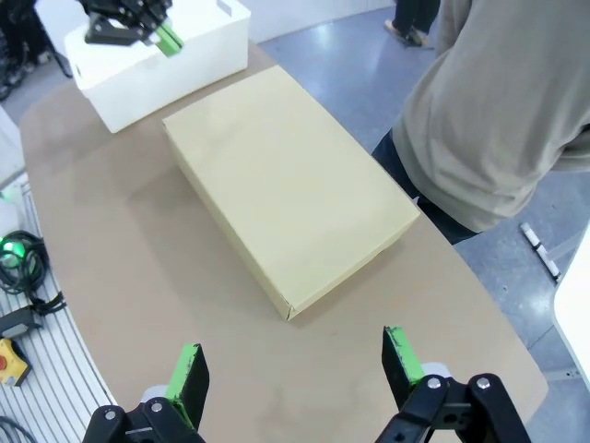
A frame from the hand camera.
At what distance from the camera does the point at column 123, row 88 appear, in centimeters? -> 51.8
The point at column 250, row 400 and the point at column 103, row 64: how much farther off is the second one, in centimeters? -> 19.3
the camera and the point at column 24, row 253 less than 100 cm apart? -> Yes
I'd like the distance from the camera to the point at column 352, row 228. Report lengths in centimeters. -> 41.7
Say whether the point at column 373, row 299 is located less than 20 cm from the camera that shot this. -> No
